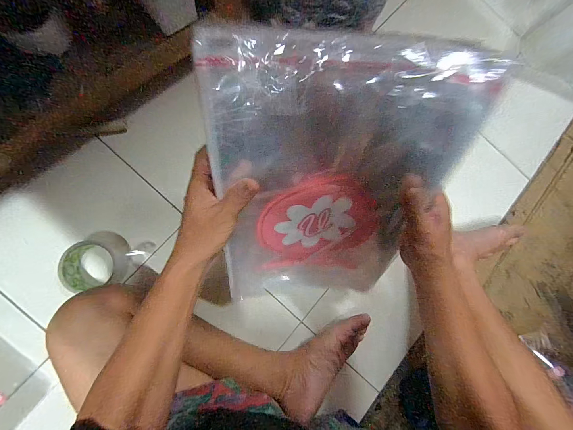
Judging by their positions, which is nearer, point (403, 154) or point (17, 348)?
point (403, 154)

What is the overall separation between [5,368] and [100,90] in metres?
0.501

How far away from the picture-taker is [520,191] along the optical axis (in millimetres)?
630

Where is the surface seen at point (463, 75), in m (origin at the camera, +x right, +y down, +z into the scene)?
(0.146, -0.115, 0.223)

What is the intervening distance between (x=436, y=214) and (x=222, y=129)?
264 millimetres

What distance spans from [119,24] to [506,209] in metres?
0.862

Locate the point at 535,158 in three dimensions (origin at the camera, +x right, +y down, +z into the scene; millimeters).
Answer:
(706, -160, 764)

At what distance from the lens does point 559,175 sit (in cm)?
64.8

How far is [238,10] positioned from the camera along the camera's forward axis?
19.29 inches

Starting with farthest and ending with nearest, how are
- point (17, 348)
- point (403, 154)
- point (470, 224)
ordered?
1. point (470, 224)
2. point (17, 348)
3. point (403, 154)

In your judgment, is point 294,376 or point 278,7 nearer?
point 294,376

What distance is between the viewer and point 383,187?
311 mm

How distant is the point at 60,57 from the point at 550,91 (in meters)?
1.101

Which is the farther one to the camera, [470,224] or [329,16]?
[470,224]

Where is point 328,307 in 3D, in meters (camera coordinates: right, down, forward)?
(0.085, 0.187, 0.544)

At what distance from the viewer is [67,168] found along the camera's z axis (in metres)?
0.496

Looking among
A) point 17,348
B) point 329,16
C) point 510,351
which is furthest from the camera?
point 329,16

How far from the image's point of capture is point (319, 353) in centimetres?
47.6

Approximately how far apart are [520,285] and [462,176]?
0.268m

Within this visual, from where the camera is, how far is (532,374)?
0.388 meters

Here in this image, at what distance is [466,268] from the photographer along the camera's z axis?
488 mm

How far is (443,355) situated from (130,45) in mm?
673

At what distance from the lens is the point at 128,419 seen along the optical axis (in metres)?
0.250
